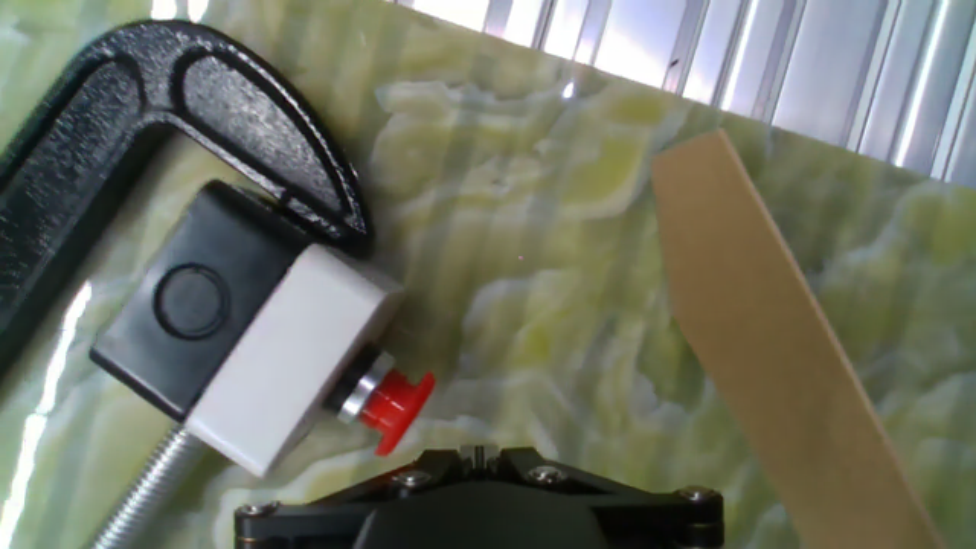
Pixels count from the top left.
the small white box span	2.9 inches
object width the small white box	1.3 inches
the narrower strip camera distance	9.1 inches
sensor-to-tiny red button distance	9.6 inches
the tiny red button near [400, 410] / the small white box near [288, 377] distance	1.7 inches
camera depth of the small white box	8.7 inches
